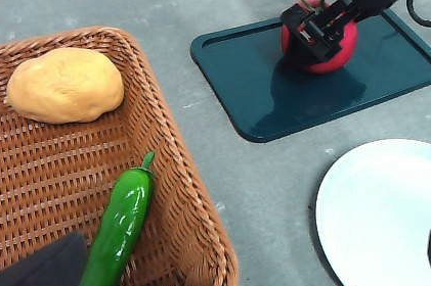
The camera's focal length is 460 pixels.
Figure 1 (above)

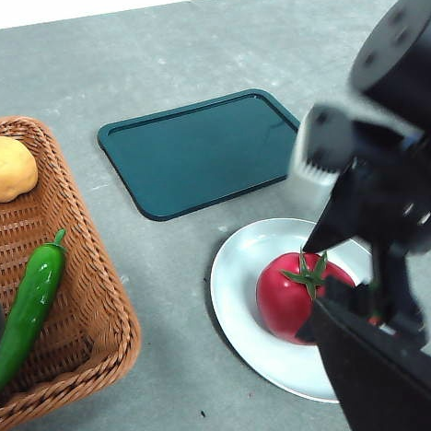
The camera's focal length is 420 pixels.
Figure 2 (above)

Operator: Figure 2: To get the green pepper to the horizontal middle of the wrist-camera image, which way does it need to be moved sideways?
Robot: right
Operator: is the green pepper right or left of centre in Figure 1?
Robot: left
